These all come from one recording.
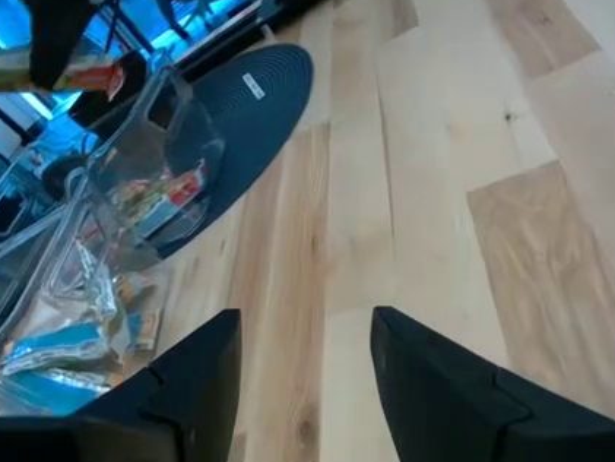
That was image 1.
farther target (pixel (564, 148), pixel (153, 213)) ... pixel (153, 213)
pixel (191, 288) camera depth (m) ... 0.353
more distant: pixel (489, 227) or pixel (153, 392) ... pixel (489, 227)
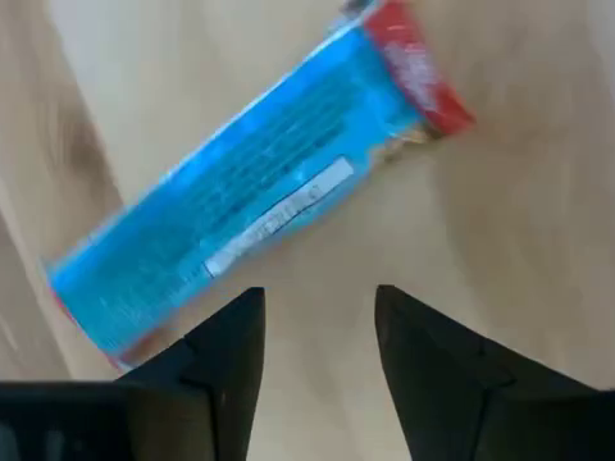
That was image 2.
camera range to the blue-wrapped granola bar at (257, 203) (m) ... 0.103
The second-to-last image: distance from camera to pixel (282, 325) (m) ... 0.278
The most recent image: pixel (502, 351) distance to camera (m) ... 0.071
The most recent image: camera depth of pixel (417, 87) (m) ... 0.107
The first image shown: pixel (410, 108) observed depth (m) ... 0.352
